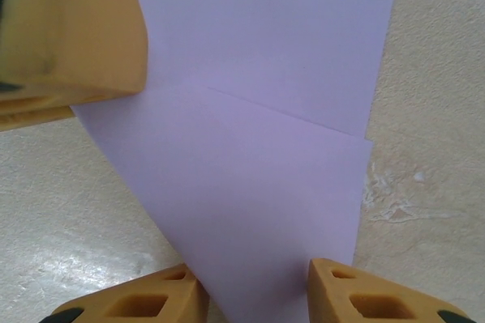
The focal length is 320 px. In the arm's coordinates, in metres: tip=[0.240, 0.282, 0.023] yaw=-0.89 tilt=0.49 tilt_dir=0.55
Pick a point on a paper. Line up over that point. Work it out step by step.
Paper: at (251, 187)
Where the gripper would land: (258, 266)
Offset right in the picture ≈ -0.003 m
Offset up in the picture ≈ 0.025 m
Picture right, in the arm's axes = (cos(yaw), sin(yaw)) = (cos(-0.89), sin(-0.89)) = (0.629, -0.777)
Picture up, in the arm's axes = (-sin(yaw), cos(yaw)) = (0.777, 0.629)
Move = offset right × picture right + offset up × picture up = -0.003 × (0.629, -0.777) + 0.025 × (0.777, 0.629) = (0.018, 0.018) m
Goal = tip + move = (0.240, 0.282) + (0.018, 0.018) = (0.258, 0.300) m
Distance to move = √(0.018² + 0.018²) = 0.025 m
Already lined up (within 0.02 m)? 0.025 ≥ 0.02, so no
